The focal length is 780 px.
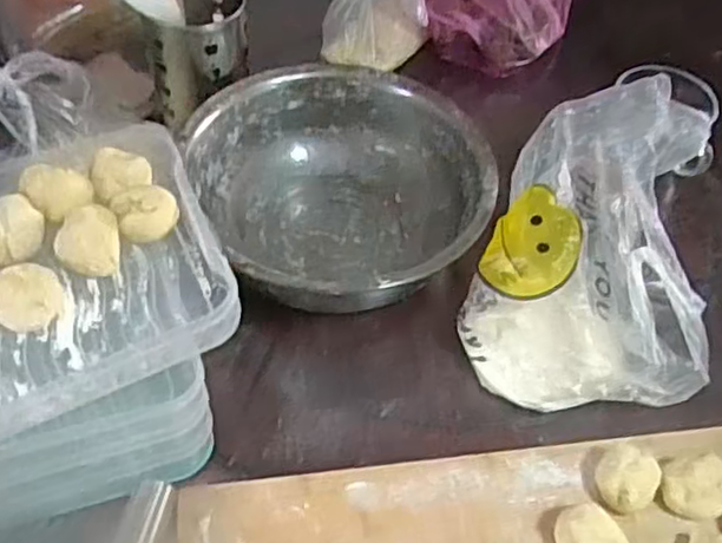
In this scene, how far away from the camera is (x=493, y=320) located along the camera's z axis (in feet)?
2.183

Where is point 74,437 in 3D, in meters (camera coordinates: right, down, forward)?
(-0.200, 0.116, 0.549)

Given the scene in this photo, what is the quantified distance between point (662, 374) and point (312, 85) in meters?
0.437

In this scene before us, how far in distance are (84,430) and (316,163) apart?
0.379m

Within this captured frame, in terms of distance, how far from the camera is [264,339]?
672mm

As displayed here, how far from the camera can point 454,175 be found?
0.760m

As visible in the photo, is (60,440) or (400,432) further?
(400,432)

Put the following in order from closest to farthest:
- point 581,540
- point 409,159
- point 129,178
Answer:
point 581,540, point 129,178, point 409,159

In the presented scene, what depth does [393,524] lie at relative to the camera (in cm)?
56.4

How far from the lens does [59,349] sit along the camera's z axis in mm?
544

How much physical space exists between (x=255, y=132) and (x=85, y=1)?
0.683 ft

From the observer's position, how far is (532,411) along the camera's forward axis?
65.4 cm

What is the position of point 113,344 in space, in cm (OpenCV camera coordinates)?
(-17.2, 5.1, 54.5)

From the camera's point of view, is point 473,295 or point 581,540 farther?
point 473,295

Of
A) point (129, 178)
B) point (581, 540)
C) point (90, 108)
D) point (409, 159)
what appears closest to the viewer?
point (581, 540)

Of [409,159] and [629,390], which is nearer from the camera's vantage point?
[629,390]

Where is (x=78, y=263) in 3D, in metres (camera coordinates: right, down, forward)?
(-0.206, -0.006, 0.568)

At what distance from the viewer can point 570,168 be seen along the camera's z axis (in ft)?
2.204

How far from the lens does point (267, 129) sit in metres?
0.793

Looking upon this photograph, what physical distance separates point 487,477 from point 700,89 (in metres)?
0.473

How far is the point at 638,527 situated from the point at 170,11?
0.600 meters

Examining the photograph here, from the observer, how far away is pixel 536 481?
591mm

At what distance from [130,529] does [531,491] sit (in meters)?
0.293
